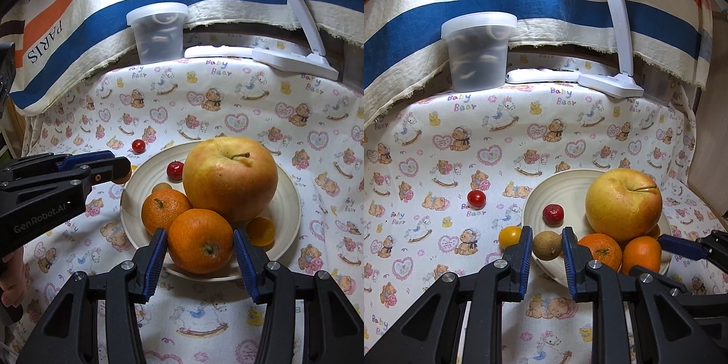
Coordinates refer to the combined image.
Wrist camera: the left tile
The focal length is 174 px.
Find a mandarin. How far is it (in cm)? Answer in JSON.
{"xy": [164, 211], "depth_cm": 14.5}
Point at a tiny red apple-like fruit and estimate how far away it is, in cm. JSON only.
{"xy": [175, 171], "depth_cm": 21.5}
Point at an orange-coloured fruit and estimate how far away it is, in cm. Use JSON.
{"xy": [261, 229], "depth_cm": 14.5}
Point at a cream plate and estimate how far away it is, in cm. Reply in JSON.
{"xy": [286, 205], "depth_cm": 17.6}
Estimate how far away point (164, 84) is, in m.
0.23
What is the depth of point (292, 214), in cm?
16.0
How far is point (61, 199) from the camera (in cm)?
6.5
